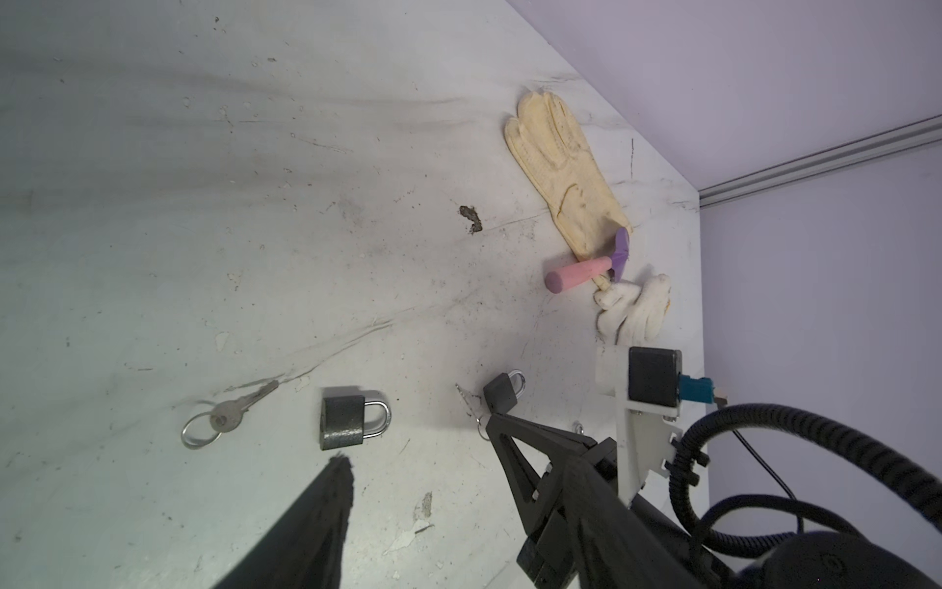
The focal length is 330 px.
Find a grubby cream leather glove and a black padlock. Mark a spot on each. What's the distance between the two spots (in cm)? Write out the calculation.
Grubby cream leather glove: pixel (547, 144), depth: about 40.5 cm
Black padlock: pixel (341, 410), depth: about 23.2 cm
Offset across the image: about 31.0 cm
Depth offset = 40.5 - 23.2 = 17.3 cm
Straight-line distance = sqrt(offset across the image^2 + depth offset^2) = sqrt(31.0^2 + 17.3^2) = 35.5 cm
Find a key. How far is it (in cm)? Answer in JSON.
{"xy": [227, 414], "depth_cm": 20.5}
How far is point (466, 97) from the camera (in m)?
0.35
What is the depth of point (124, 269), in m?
0.19
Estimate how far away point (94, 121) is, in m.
0.18
